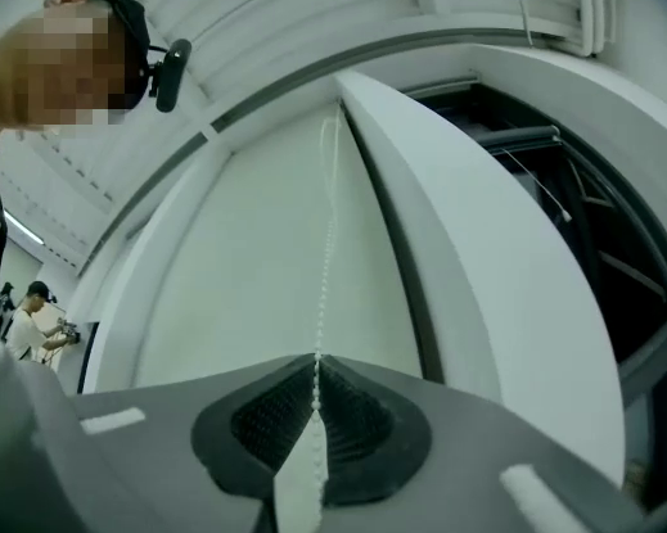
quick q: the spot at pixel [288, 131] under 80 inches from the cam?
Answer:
yes
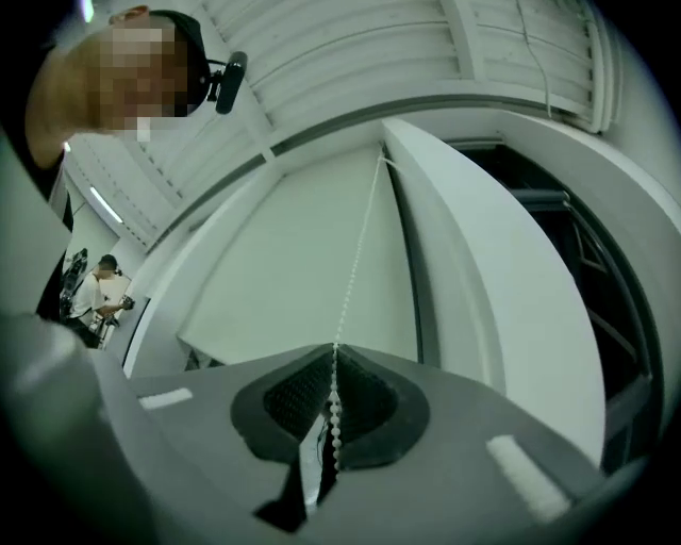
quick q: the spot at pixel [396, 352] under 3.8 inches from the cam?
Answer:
no
